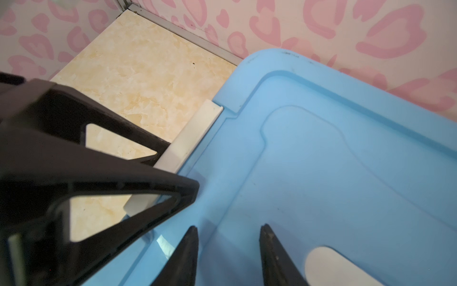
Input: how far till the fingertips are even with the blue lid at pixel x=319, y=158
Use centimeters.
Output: ~2.9 cm.
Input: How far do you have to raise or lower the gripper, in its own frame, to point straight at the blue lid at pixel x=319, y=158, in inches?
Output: 1.2 in up.
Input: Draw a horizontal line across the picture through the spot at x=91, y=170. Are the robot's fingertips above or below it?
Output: Below.
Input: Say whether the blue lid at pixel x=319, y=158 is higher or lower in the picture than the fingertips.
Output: Higher.
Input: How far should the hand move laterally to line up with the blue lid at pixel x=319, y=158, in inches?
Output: 2.5 in to the right.
